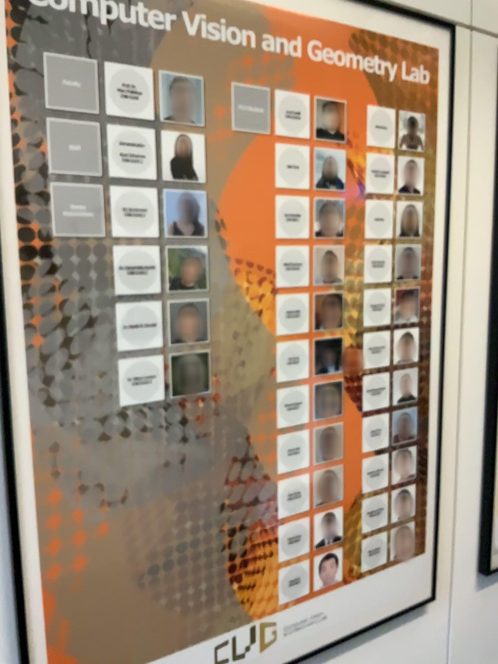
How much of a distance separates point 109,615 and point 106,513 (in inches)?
6.8

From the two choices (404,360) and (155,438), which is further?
(404,360)

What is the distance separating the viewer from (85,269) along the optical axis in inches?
33.0

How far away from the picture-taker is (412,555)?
129cm

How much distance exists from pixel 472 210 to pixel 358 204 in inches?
14.1

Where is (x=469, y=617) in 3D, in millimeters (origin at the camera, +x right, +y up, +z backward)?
(577, -762, -1460)

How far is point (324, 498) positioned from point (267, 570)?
18 centimetres

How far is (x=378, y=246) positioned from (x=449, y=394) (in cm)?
44

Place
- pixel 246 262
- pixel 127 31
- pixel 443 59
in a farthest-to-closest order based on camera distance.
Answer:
pixel 443 59
pixel 246 262
pixel 127 31

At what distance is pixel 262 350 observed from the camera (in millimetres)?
1012

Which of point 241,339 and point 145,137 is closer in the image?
point 145,137

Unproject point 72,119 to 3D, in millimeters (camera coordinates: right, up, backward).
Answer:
(-252, 296, -807)

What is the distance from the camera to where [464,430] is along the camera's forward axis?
1370 mm

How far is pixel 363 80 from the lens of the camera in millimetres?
1073

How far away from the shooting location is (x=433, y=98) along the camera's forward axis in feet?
3.85

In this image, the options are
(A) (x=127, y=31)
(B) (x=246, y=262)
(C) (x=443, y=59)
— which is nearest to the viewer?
(A) (x=127, y=31)

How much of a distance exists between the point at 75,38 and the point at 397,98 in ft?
2.08

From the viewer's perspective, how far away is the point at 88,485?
874mm

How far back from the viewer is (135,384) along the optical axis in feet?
2.94

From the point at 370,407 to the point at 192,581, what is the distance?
0.49 m

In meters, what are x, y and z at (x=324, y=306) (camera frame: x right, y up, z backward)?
(0.15, 0.04, -1.07)

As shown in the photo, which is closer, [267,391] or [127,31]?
[127,31]

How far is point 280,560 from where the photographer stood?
109 cm
